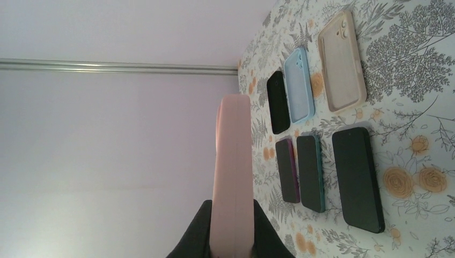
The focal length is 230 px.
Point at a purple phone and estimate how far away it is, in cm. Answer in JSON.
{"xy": [283, 145], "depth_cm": 55.6}
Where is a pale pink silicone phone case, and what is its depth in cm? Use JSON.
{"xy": [233, 209], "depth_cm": 6.3}
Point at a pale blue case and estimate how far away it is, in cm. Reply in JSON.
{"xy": [300, 102], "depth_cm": 48.7}
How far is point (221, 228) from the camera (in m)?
0.060
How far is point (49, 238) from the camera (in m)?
0.734
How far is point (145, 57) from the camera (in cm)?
83.0
